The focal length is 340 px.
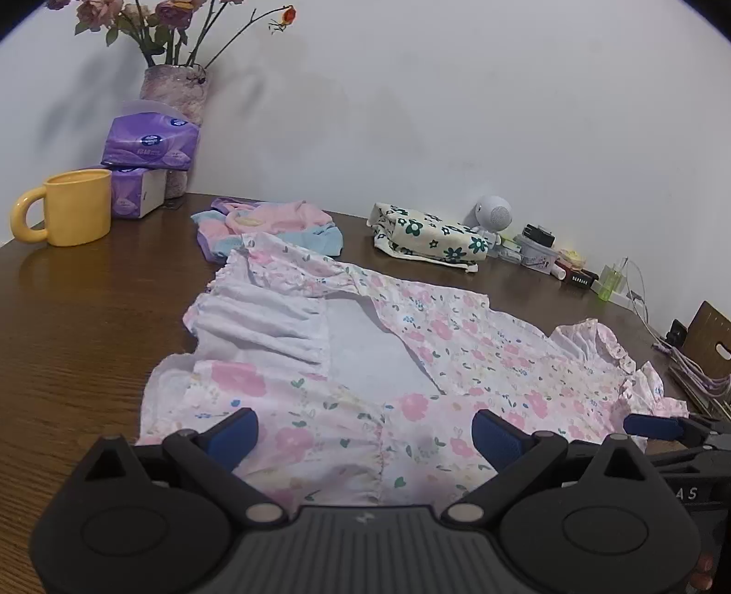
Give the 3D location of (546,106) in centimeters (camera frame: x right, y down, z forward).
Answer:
(42.9, -47.4, 65.4)

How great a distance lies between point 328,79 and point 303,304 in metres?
0.52

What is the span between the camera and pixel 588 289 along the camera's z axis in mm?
801

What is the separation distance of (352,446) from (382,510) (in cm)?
10.8

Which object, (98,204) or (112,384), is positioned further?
(98,204)

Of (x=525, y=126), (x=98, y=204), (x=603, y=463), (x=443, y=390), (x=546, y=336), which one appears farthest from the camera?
(x=525, y=126)

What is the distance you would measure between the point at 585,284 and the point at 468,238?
1.675 feet

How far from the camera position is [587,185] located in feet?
2.53

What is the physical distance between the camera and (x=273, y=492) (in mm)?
119

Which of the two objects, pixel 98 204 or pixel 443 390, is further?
pixel 98 204

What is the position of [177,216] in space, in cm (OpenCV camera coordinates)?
(-27.4, -12.4, 44.1)

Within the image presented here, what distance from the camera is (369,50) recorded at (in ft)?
1.81

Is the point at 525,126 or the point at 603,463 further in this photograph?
the point at 525,126

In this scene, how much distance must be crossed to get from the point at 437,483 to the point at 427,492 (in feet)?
0.04

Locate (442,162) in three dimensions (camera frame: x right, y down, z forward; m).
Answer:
(0.164, -0.293, 0.690)

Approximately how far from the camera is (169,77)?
402 mm

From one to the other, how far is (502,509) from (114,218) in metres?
0.52

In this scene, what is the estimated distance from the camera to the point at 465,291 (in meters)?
0.39

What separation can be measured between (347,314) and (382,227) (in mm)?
271

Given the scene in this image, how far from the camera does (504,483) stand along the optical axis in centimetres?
6.5

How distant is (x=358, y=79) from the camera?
580 mm

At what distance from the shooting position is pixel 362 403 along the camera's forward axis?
182 mm

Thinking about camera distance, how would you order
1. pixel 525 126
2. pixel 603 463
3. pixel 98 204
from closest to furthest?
pixel 603 463 → pixel 98 204 → pixel 525 126
